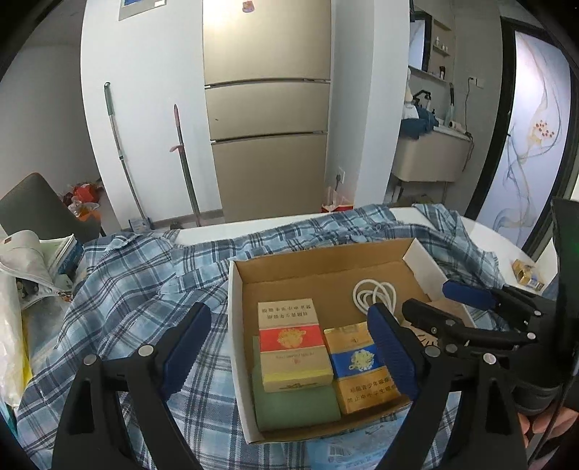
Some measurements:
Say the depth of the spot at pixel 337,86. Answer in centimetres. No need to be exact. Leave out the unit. 114
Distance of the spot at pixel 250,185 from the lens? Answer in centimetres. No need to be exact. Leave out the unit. 101
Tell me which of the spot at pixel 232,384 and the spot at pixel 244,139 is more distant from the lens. spot at pixel 244,139
